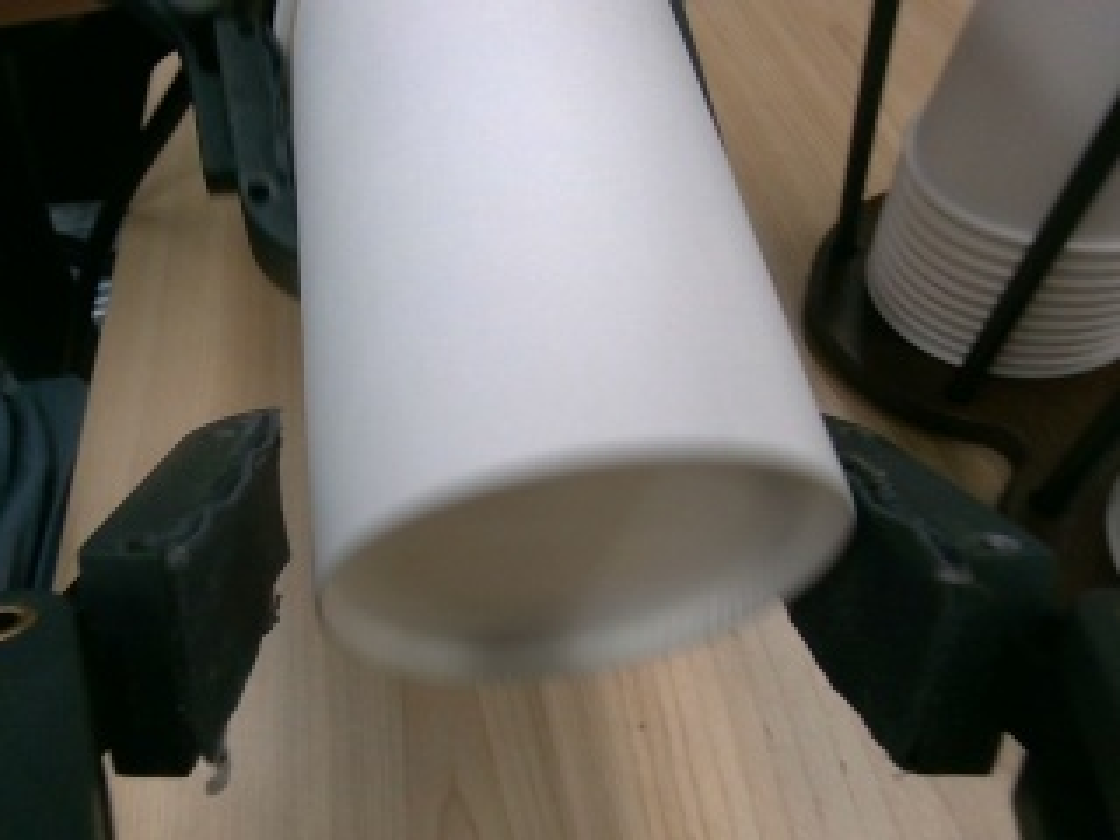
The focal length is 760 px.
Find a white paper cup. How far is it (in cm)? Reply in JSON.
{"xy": [582, 491], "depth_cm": 7.6}
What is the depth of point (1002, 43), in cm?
16.8
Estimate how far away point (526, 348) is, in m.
0.076
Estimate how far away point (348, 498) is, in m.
0.080
